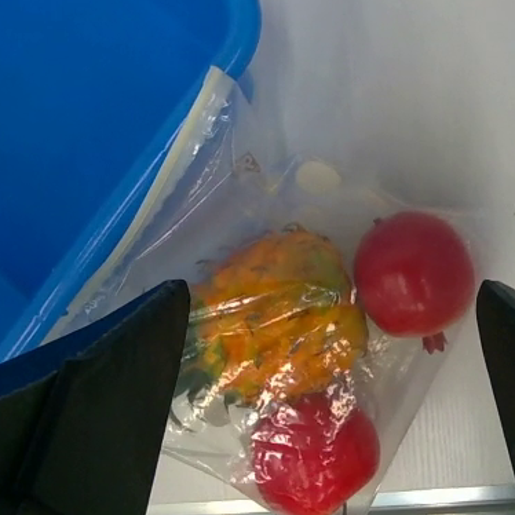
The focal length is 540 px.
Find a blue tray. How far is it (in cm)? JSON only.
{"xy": [64, 19], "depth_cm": 42.3}
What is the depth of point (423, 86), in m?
0.390
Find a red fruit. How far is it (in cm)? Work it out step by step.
Location: (314, 446)
Endpoints: (263, 497), (359, 410)
Apparent size = √((359 - 263)² + (497 - 410)²) = 130 px
Actual size ≈ 7.7 cm
Distance = focal length × actual size / apparent size = 540 × 7.7 / 130 = 32.0 cm
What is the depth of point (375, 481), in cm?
38.0
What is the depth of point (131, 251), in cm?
30.3
